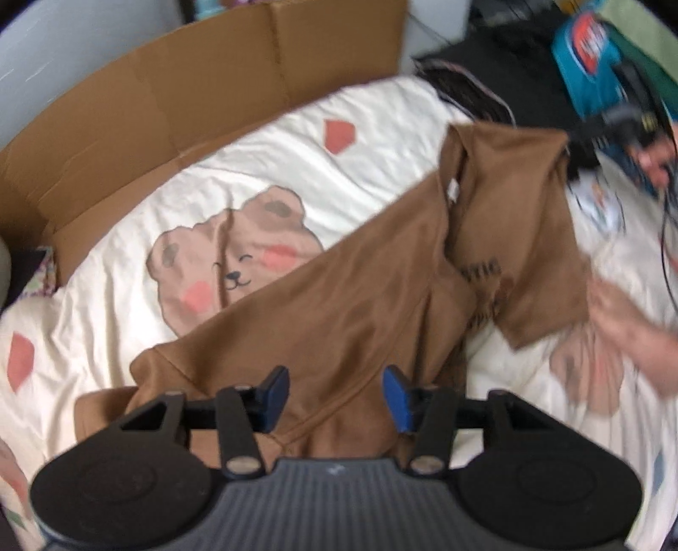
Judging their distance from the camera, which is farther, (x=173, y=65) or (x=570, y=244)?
(x=173, y=65)

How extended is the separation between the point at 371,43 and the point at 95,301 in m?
0.659

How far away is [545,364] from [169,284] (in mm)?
428

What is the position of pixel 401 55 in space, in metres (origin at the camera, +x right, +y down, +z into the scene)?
(0.141, -0.497, 0.510)

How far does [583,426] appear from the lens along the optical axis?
22.9 centimetres

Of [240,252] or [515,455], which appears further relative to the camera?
[240,252]

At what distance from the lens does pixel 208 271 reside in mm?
336

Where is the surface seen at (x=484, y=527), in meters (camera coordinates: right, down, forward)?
(0.026, 0.041, 0.037)

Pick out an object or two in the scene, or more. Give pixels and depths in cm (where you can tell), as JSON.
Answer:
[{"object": "cream bedsheet", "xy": [296, 169], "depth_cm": 39.0}, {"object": "teal garment", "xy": [593, 71]}, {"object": "brown T-shirt", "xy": [381, 296]}]

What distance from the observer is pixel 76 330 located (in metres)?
0.305

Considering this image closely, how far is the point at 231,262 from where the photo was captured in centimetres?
34.0

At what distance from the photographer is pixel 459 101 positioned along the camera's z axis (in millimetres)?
425

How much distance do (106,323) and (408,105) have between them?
54.8cm

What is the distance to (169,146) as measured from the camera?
46.8 cm

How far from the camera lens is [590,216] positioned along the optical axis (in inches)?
13.77

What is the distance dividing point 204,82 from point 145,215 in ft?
0.817

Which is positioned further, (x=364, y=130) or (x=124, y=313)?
(x=364, y=130)

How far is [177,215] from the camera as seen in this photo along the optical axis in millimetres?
373
